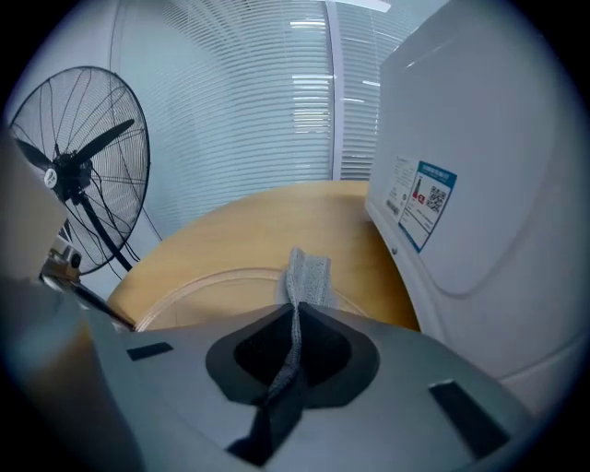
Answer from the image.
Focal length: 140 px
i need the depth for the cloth 0.113 m
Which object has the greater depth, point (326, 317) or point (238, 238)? point (238, 238)
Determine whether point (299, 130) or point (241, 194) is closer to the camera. point (299, 130)
